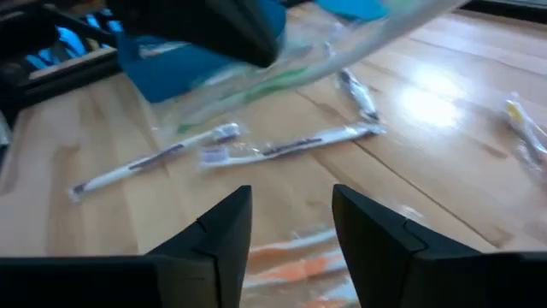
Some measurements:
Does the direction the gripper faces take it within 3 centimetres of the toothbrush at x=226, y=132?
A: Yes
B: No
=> B: No
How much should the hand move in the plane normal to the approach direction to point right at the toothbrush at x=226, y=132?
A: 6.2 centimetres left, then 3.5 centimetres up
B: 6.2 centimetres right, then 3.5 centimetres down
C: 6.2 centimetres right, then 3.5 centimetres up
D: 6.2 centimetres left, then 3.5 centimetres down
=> D: 6.2 centimetres left, then 3.5 centimetres down
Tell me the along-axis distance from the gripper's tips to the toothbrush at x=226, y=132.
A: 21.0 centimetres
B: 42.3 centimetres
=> A: 21.0 centimetres
